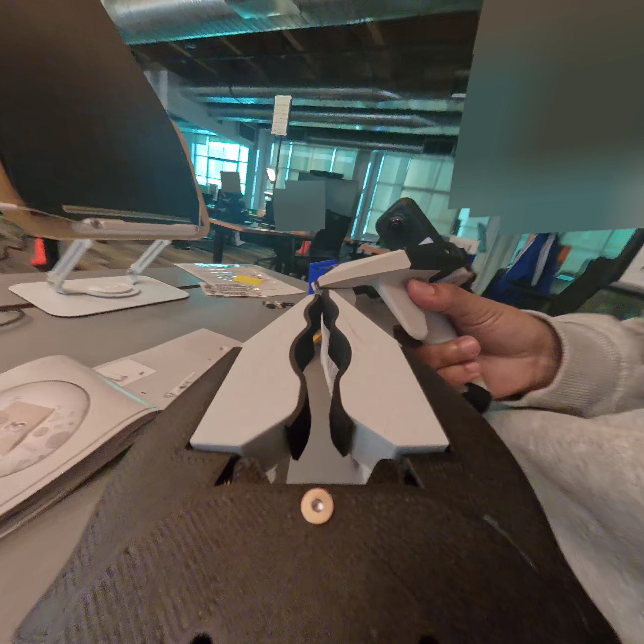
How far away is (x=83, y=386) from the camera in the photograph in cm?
23.6

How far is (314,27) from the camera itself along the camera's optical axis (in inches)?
141.48

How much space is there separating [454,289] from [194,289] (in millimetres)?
586

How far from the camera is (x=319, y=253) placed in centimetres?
283.9

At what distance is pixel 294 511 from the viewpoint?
0.162ft

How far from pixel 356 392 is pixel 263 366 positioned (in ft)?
0.101

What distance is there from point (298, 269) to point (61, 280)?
2453 mm

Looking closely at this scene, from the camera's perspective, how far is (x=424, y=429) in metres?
0.068

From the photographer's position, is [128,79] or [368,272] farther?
[128,79]

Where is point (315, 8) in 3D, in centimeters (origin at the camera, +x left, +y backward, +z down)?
(6.1, -238.9, -277.5)

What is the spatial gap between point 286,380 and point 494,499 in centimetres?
5.6

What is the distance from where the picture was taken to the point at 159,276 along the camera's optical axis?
65.6cm

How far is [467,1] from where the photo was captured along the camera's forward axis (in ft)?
6.601

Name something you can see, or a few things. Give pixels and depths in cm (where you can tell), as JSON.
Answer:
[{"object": "white paper bag", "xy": [329, 362]}, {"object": "grey table", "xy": [146, 327], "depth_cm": 41.6}]

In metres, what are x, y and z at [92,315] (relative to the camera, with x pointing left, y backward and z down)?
(0.353, -0.414, -0.011)

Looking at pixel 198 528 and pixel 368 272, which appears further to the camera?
pixel 368 272

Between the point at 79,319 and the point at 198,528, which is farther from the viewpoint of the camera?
the point at 79,319

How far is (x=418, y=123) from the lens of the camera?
4697mm
